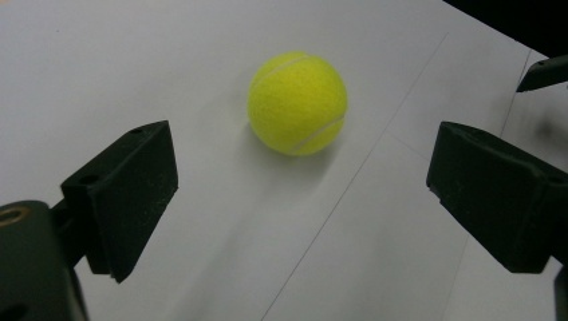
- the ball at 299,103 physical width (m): 0.060
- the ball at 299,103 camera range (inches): 6.4
